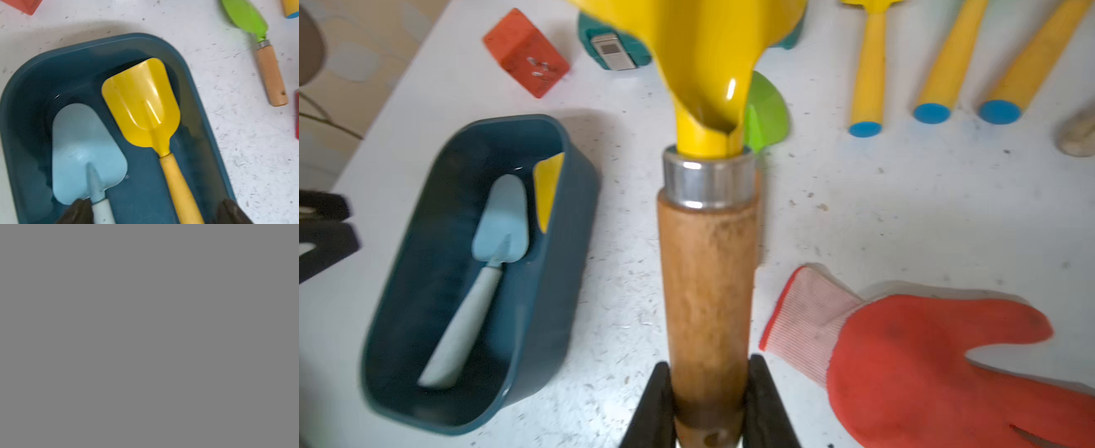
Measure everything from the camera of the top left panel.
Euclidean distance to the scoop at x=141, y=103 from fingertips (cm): 12.8
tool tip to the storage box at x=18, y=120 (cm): 14.3
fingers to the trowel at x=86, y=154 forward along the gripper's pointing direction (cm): 9.6
